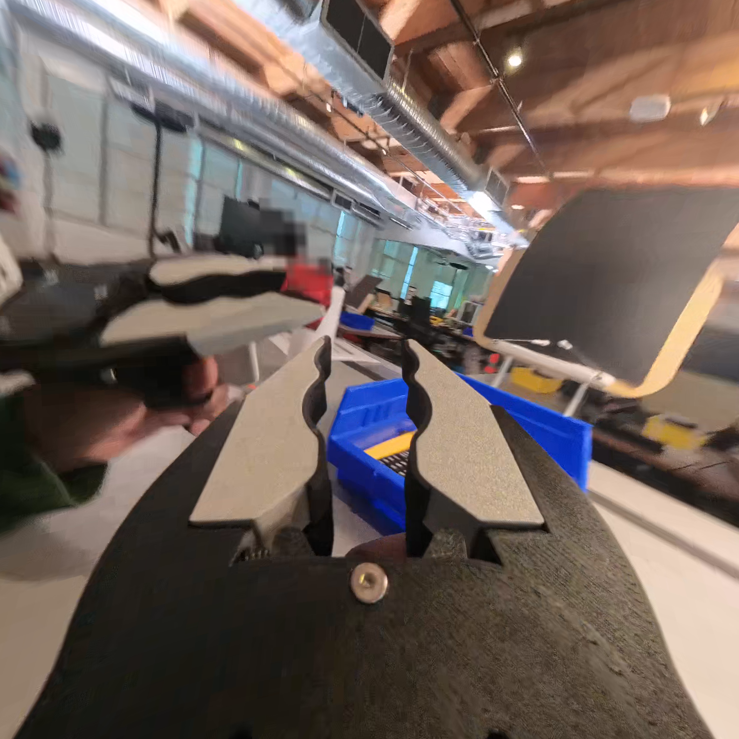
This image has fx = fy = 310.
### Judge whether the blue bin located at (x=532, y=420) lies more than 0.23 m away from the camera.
yep

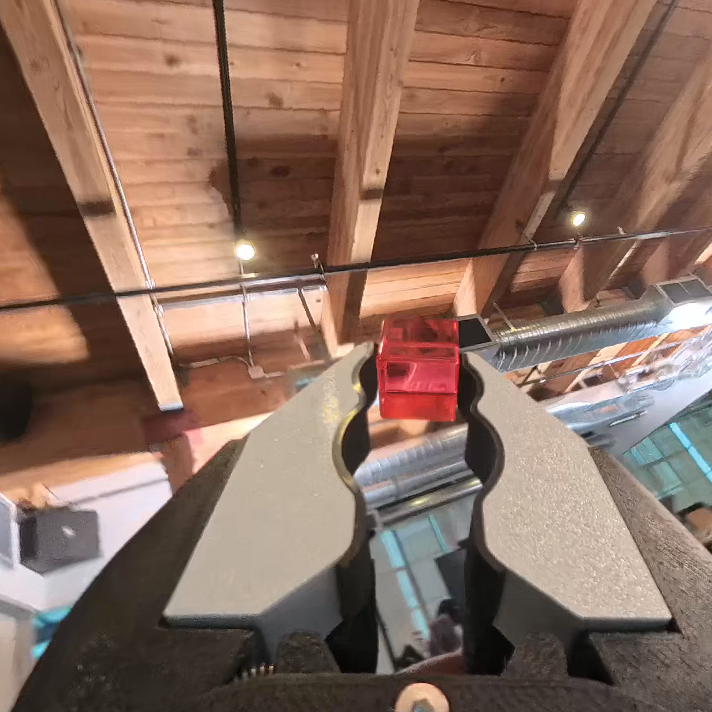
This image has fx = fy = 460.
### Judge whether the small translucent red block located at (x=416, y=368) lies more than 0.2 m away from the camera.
nope

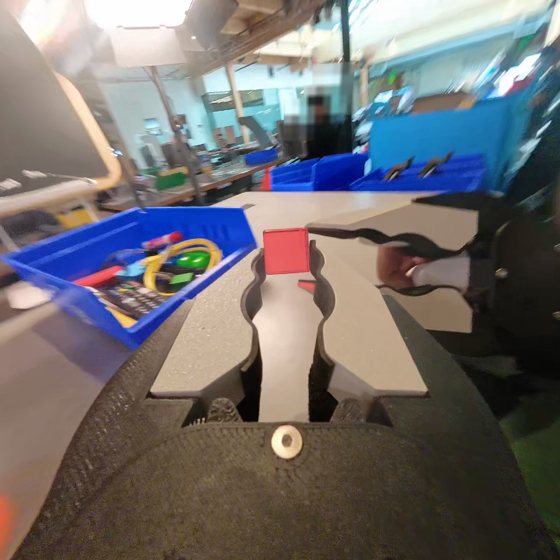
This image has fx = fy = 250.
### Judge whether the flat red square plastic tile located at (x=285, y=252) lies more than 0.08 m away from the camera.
yep

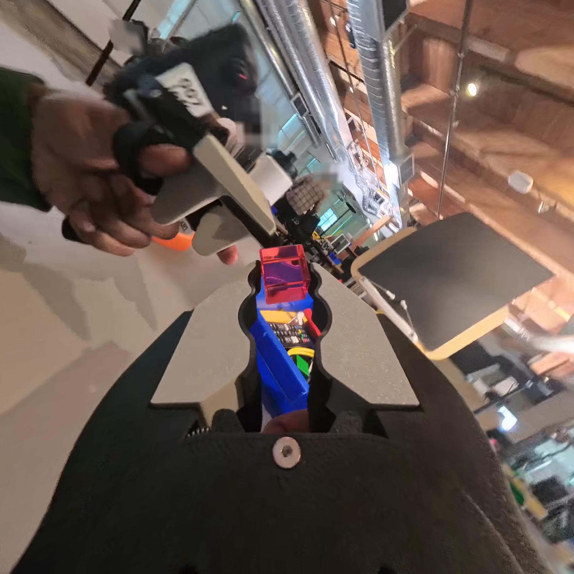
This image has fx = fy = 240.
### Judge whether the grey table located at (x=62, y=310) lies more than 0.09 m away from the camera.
yep

